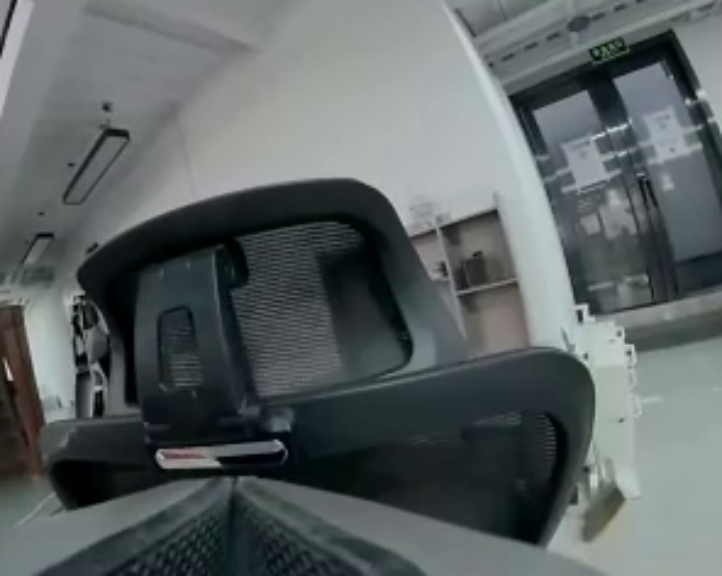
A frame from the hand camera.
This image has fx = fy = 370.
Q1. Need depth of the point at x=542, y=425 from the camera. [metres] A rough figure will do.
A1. Around 0.26 m

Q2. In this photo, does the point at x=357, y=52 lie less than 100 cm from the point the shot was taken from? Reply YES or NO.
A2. NO

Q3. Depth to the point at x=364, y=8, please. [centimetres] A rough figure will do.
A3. Around 174 cm

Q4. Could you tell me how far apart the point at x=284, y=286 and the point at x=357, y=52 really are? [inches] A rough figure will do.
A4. Around 78 in

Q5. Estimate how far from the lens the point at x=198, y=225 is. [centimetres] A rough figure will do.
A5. Around 23 cm

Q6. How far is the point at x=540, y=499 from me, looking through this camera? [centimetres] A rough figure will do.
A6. Around 27 cm

